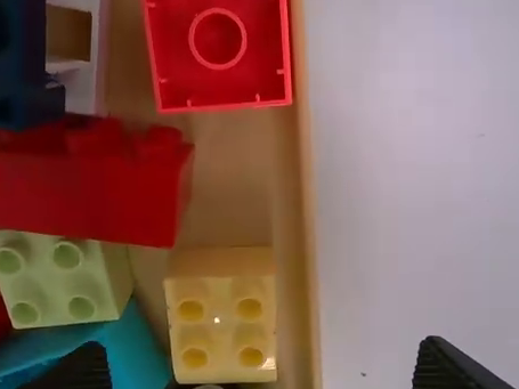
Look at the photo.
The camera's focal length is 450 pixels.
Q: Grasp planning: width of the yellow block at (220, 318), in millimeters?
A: 31 millimeters.
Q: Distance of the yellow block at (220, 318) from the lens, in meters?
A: 0.130 meters.
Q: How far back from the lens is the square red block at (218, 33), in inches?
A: 4.0 inches.
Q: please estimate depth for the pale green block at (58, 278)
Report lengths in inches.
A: 4.9 inches.
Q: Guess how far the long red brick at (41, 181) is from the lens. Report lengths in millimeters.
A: 103 millimeters.
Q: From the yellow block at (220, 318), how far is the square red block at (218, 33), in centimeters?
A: 7.8 centimeters.
